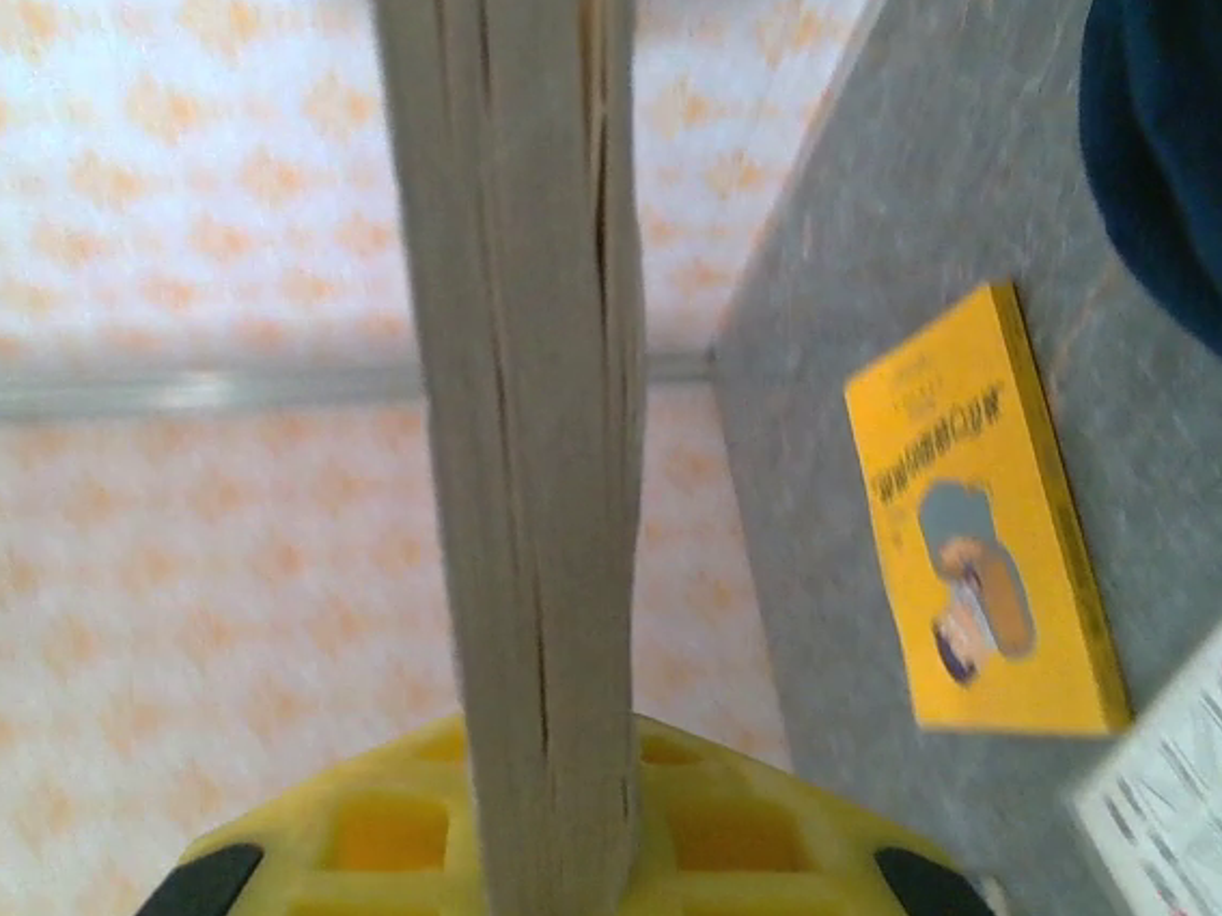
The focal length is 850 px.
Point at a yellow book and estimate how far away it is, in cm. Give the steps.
Location: (973, 511)
Edges: (926, 329), (1026, 730)
Span in the image = sqrt((1026 - 926)**2 + (730 - 329)**2) = 413 px
True span ~ 20.9 cm
Depth = focal length * true span / span in the image = 850 * 20.9 / 413 = 43.0 cm
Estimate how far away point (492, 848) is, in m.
0.055
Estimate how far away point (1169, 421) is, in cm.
32.4
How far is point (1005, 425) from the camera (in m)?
0.400
